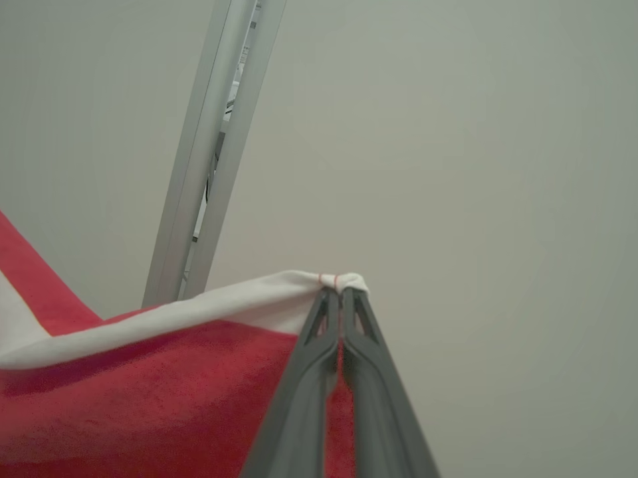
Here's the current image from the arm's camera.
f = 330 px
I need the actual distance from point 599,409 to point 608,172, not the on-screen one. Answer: about 0.237 meters
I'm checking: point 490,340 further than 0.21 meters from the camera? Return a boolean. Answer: true
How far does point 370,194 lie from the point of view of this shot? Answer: about 0.333 meters
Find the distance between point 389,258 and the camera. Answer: about 0.335 meters
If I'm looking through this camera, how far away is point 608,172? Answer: about 0.286 meters
